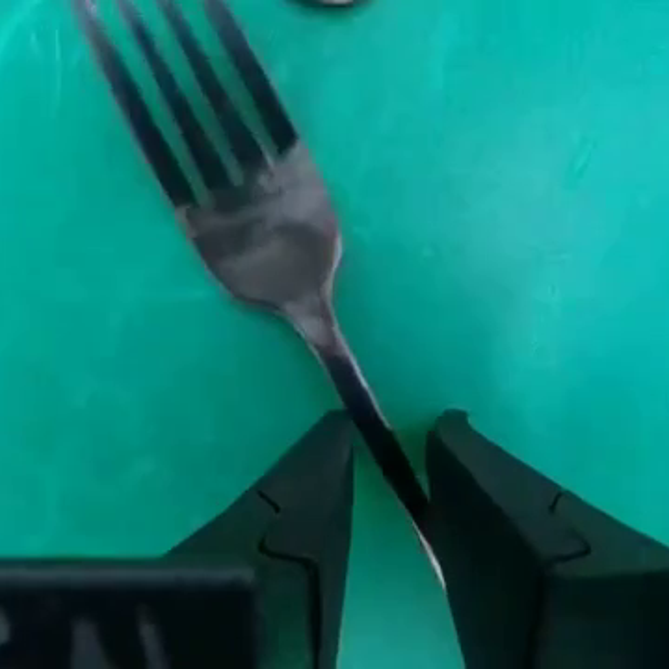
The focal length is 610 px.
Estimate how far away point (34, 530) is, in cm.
9.7
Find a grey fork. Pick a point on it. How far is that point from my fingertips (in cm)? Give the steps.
Where the fingertips would meet: pixel (386, 440), depth ≈ 10.9 cm
Grey fork: pixel (259, 214), depth ≈ 9.3 cm
Forward = object depth - fingertip depth = 9.3 - 10.9 = -1.6 cm
Right of the fingertips ≈ -2.1 cm
Down from the fingertips ≈ -3.7 cm
Straight-line distance = √(forward² + right² + down²) = √((-1.6)² + (-2.1)² + (-3.7)²) = 4.5 cm
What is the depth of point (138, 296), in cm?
9.4
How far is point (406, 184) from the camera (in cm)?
9.4
